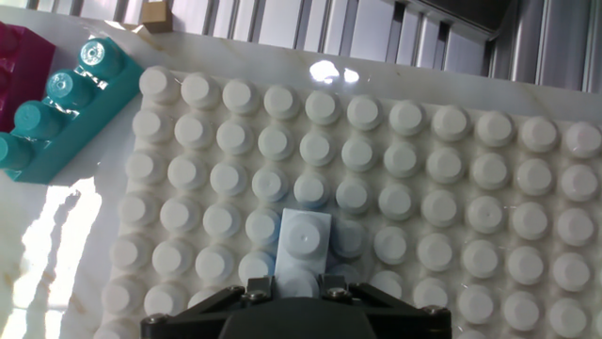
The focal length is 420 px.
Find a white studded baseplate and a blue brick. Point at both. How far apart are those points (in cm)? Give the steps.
White studded baseplate: at (454, 187), depth ≈ 31.4 cm
Blue brick: at (59, 121), depth ≈ 31.3 cm
Difference across the image ≈ 29.4 cm
Depth difference = 31.4 - 31.3 = 0.1 cm
Distance = √(difference across the image² + depth difference²) = √(29.4² + 0.1²) = 29.4 cm
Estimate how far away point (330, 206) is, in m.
0.314
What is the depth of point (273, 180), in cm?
31.0
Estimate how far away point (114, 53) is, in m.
0.309
